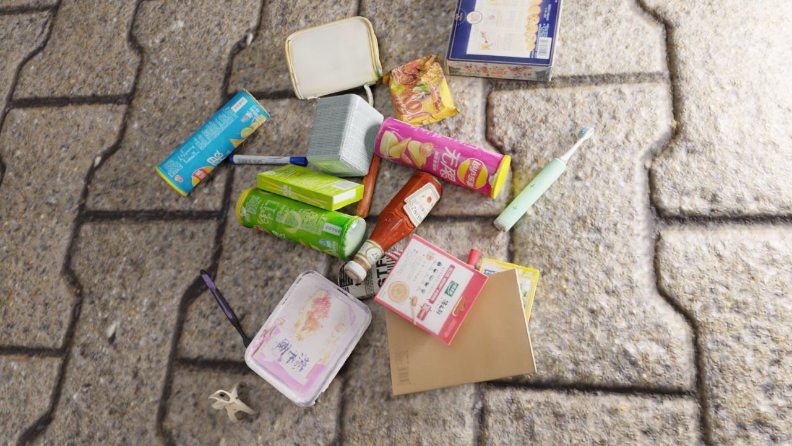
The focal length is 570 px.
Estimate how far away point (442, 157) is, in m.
0.88
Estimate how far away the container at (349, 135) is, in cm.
94.5
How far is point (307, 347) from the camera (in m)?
0.83
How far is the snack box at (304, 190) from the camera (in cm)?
93.0
